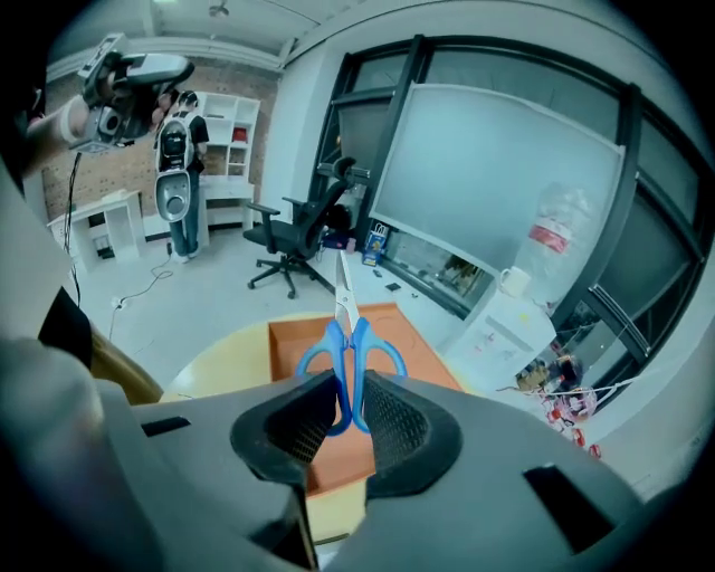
closer to viewer the orange box vs the spot at pixel column 475, row 343 = orange box
the spot at pixel column 288, row 268 distance from lens (m) = 1.57
camera-to-spot at pixel column 242, row 193 distance (m) = 1.77
